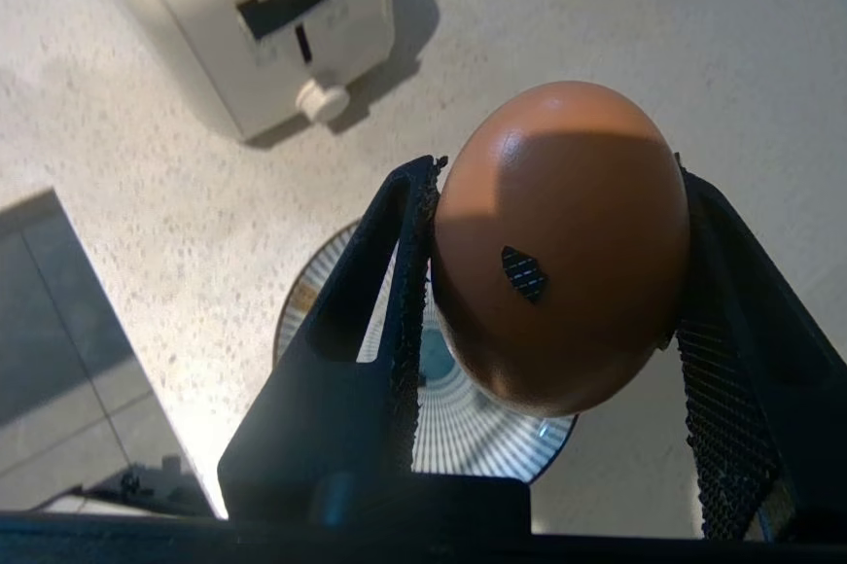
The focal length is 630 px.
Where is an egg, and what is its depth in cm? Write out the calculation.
Pixel: (559, 227)
Edge pixels: (434, 244), (687, 254)
Apparent size = sqrt((687 - 434)^2 + (254 - 244)^2) = 253 px
True size ≈ 4.0 cm
Depth = focal length * true size / apparent size = 630 * 4.0 / 253 = 10.0 cm
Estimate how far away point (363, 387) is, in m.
0.077
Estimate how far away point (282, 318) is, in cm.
36.5
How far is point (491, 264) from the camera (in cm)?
9.5
